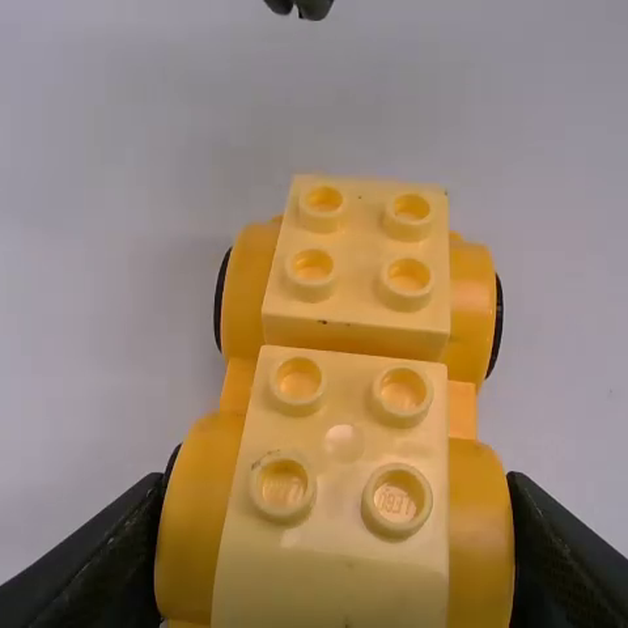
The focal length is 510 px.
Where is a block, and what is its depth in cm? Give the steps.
Pixel: (335, 533)
Edges: (232, 486), (448, 486)
Apparent size = 448 - 232 = 216 px
Actual size ≈ 3.1 cm
Distance from the camera = focal length × actual size / apparent size = 510 × 3.1 / 216 = 7.3 cm
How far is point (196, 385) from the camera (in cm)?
12.4
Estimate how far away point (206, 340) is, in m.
0.130
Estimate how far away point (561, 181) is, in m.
0.166
